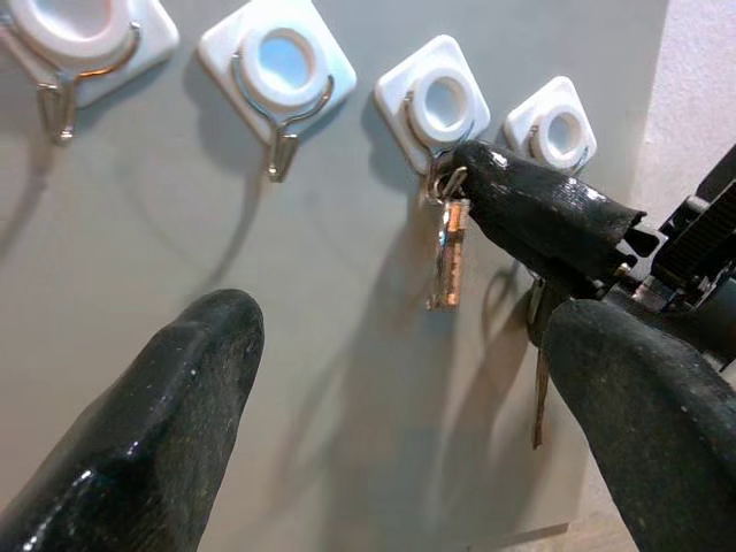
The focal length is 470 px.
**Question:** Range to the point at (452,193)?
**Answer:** Looks like 17.6 cm.

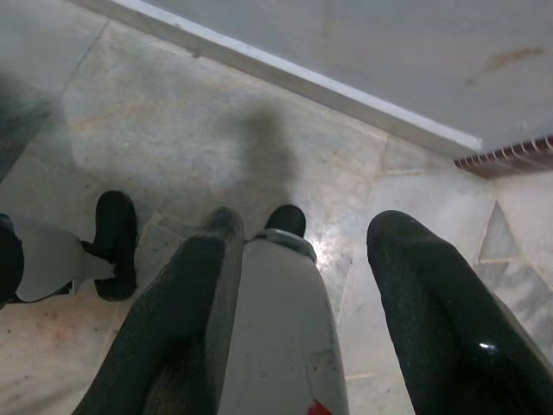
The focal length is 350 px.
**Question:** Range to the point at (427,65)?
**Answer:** Looks like 36.5 cm.

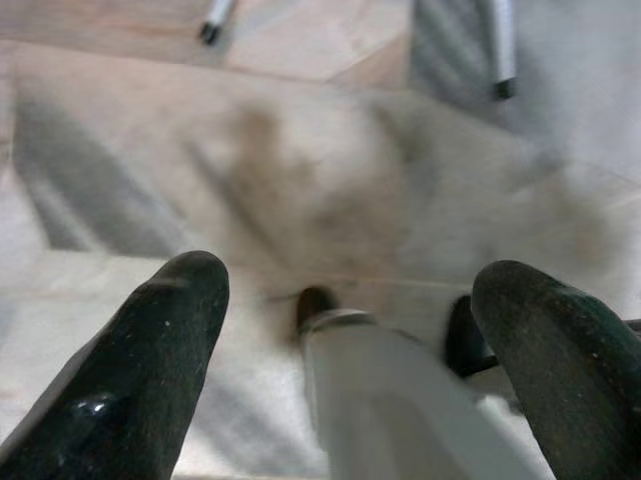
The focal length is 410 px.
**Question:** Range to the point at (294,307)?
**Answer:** Looks like 62.5 cm.

